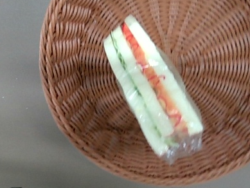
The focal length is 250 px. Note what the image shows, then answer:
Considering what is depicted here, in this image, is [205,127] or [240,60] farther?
[205,127]

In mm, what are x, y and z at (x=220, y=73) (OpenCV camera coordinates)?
(116, -24, 311)

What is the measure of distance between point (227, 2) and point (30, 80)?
263 mm

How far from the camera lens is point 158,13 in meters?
0.296

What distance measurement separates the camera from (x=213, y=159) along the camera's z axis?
316mm

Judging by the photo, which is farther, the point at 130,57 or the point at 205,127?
the point at 205,127

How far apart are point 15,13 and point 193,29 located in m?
0.219

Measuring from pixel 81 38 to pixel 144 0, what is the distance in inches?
3.43

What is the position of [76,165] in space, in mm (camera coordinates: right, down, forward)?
(-75, 110, 375)

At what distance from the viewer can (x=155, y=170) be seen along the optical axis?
1.053ft

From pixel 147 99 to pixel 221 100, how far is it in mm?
135

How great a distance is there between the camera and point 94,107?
33.6 cm

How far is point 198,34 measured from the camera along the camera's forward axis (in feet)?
0.979

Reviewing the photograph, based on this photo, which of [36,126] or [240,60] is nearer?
[240,60]

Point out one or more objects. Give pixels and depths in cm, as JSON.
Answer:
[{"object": "basket", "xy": [71, 109], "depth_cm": 30.7}]

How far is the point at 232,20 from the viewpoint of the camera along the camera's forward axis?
29.3 cm

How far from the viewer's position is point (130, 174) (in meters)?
0.312

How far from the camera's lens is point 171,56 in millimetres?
306
